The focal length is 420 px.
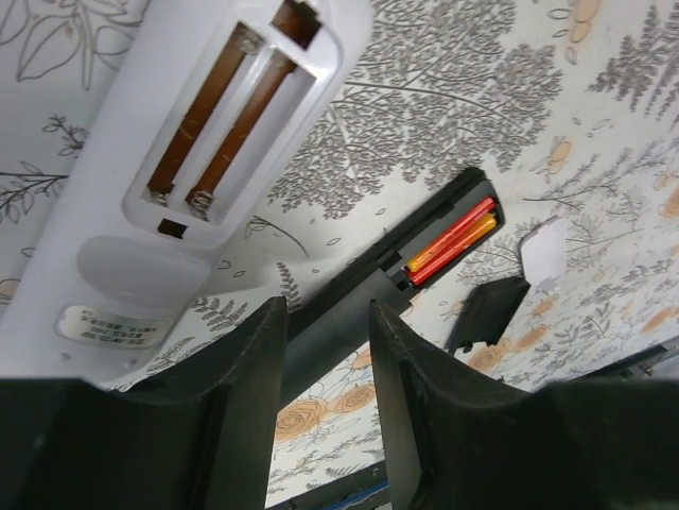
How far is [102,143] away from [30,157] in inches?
0.91

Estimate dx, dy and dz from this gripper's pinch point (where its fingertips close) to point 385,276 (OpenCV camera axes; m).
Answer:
(0.023, -0.011, 0.018)

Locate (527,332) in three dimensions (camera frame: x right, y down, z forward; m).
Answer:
(0.142, 0.053, 0.298)

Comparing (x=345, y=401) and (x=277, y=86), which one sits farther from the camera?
(x=345, y=401)

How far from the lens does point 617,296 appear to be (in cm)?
33.2

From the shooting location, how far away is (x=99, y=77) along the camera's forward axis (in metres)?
0.10

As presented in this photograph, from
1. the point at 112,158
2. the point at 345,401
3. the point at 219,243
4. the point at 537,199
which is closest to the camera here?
the point at 112,158

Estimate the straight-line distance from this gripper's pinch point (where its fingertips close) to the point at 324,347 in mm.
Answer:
35

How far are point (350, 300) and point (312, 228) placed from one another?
0.03 meters

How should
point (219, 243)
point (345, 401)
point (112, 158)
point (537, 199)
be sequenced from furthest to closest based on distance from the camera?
1. point (345, 401)
2. point (537, 199)
3. point (219, 243)
4. point (112, 158)

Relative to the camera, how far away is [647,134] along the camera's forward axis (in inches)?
8.02

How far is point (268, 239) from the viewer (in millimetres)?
146

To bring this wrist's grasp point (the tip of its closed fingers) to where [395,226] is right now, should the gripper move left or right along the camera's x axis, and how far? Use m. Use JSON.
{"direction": "right", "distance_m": 0.027}

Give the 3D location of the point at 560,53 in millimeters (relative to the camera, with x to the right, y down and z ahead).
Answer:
(83, -74, 148)

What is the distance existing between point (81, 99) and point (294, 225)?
7.3 cm

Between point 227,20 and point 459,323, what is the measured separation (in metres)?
0.21

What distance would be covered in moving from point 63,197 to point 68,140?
14mm

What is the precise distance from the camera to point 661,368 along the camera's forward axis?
0.55m

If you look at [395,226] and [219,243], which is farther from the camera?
[395,226]

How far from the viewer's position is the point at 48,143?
99 millimetres

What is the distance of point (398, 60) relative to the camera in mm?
123

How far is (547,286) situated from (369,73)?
0.19 m

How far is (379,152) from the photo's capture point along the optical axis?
14.2cm

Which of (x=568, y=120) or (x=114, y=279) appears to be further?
(x=568, y=120)

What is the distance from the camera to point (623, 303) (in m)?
0.35

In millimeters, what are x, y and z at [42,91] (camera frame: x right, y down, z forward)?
(-65, -37, 92)

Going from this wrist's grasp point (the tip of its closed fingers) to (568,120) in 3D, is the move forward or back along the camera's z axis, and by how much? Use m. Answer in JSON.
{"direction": "forward", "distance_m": 0.023}
